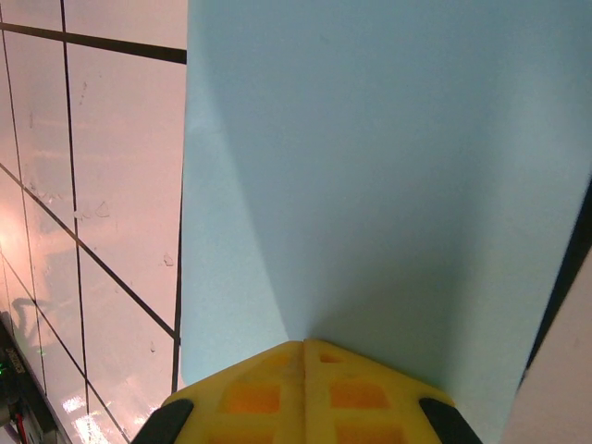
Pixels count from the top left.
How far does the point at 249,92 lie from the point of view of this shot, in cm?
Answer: That's 9.2 cm.
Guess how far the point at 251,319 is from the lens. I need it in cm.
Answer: Depth: 10.8 cm.
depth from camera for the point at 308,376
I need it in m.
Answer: It's 0.071 m away.
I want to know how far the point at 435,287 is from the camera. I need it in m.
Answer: 0.069 m.
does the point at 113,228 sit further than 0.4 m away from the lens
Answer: nope
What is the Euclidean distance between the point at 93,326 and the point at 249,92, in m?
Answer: The distance is about 0.179 m.
